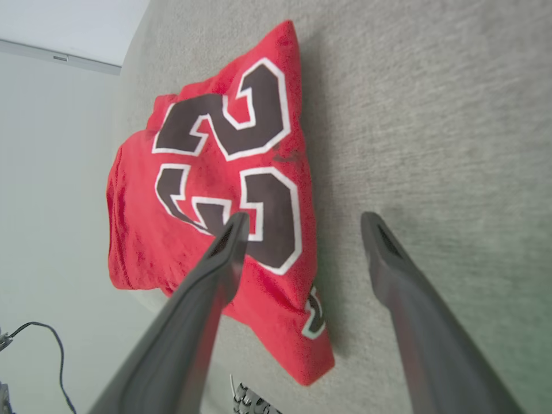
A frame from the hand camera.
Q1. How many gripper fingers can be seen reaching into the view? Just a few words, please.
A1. Two gripper fingers

Q2. Estimate how far from the lens pixel <195, 171> is.
A2. about 13.3 centimetres

Q3. Are the camera and pixel <86, 222> separated by more than 180 centimetres?
A3. no

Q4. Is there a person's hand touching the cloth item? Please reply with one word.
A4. No

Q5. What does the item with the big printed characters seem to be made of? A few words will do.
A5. Soft fabric

Q6. When you look at this photo, can you tell me which of the two, pixel <184, 35> or the garment near <210, 172>, is positioned farther away from the camera that took it?
A6. pixel <184, 35>

